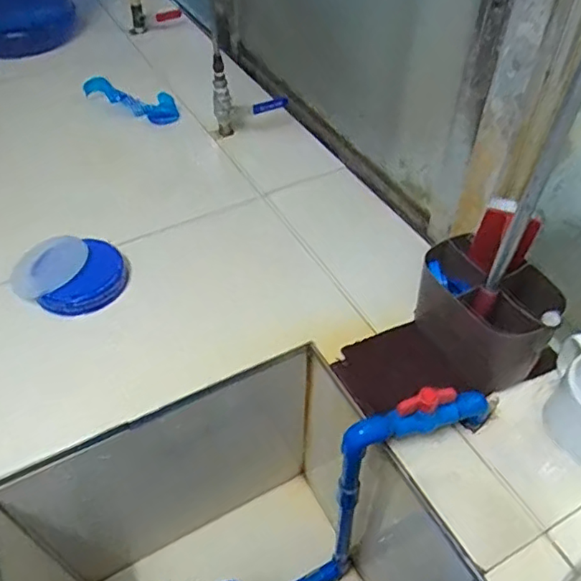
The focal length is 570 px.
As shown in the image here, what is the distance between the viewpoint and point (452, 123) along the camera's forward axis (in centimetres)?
72.4

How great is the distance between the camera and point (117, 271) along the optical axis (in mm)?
768

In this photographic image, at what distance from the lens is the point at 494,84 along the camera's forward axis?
0.589 meters

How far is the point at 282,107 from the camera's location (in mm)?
1031

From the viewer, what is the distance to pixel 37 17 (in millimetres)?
1208

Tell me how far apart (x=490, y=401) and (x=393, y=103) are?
18.55 inches

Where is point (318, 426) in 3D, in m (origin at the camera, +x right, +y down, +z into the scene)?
(0.048, 0.232, 0.976)

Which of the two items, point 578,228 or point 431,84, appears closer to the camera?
point 578,228

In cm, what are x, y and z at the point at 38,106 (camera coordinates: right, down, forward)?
(-54.8, -40.0, 124.1)

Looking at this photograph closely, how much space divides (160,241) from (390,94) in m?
0.417

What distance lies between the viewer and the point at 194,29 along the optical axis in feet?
4.701

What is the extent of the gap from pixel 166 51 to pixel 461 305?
1114 millimetres

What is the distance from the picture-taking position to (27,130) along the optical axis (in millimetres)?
1277

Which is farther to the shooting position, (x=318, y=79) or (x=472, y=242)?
(x=318, y=79)

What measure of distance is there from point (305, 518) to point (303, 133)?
2.203 ft

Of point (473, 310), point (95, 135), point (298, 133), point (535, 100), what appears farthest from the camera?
point (95, 135)

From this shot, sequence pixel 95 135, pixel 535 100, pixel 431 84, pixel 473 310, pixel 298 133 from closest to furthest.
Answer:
1. pixel 535 100
2. pixel 473 310
3. pixel 431 84
4. pixel 298 133
5. pixel 95 135

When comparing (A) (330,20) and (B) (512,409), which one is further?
(A) (330,20)

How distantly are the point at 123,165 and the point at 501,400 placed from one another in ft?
2.895

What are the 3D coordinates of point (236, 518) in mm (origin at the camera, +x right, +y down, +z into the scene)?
(-91, 381, 954)

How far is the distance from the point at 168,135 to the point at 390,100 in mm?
453

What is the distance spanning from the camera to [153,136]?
1.111 m

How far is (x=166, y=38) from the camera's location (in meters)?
1.396
